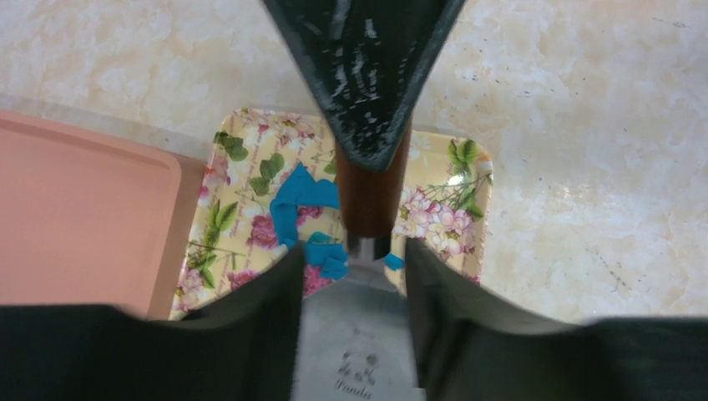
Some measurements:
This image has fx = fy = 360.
The spot at pixel <404, 370> is how far from the camera, in centimeters?
17.1
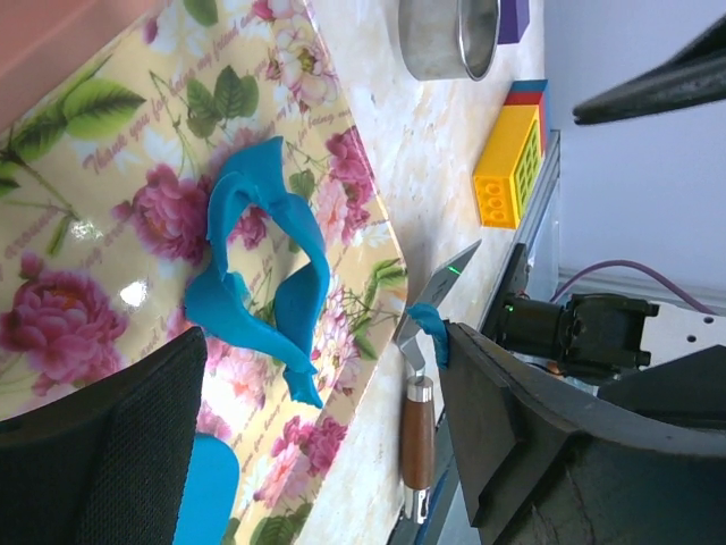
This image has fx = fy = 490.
The spot at pixel <314, 475> is how far from the camera, in centimeters?
24.7
